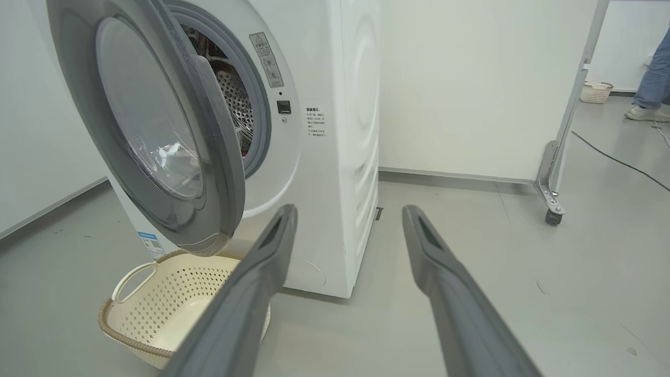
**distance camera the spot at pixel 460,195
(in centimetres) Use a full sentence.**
The spot at pixel 460,195 has a depth from the camera of 106.9 cm.

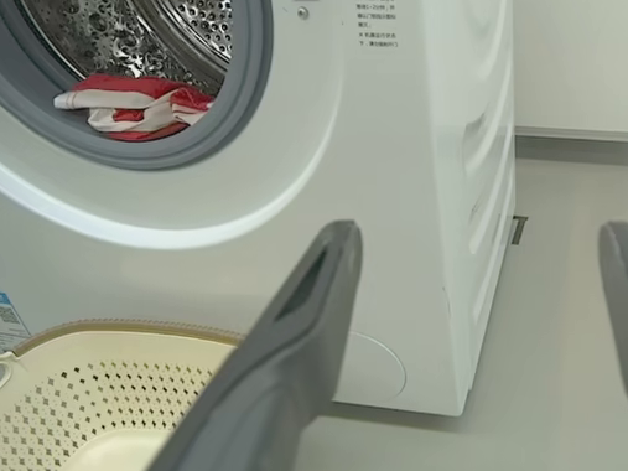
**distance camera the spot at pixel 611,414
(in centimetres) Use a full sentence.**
The spot at pixel 611,414 has a depth from the camera of 62.0 cm.

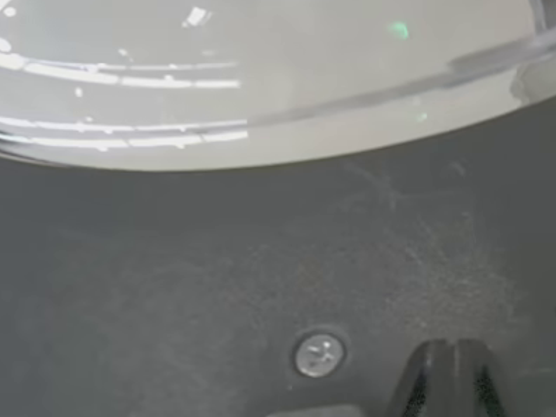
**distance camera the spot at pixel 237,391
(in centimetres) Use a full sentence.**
The spot at pixel 237,391 has a depth from the camera of 12.5 cm.

